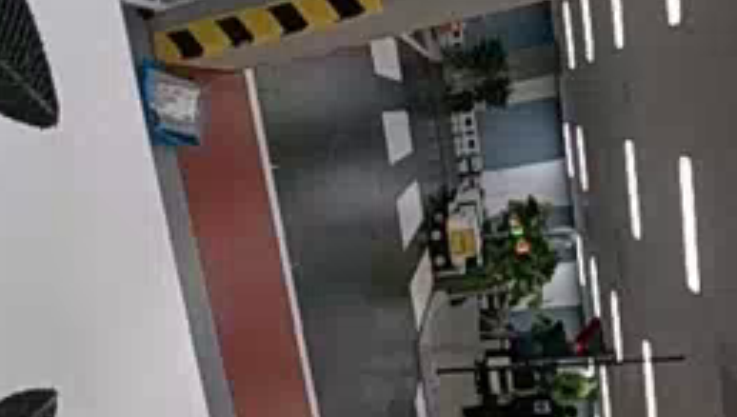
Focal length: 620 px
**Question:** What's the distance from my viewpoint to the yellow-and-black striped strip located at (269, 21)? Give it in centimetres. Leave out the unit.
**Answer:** 204.7

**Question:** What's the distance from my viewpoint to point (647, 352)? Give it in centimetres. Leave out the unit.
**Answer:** 836.8

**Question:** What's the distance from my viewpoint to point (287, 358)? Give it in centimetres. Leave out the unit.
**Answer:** 299.2

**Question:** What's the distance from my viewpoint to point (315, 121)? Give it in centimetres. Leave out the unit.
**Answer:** 411.0

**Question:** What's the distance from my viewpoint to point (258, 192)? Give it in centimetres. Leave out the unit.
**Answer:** 294.5

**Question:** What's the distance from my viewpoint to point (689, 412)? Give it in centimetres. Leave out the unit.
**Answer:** 663.1

